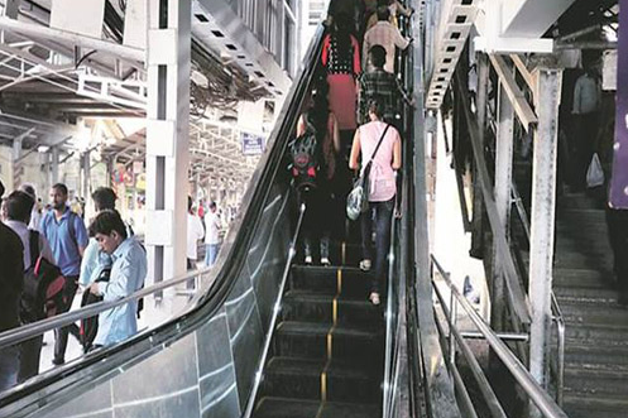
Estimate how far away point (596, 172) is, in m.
6.926
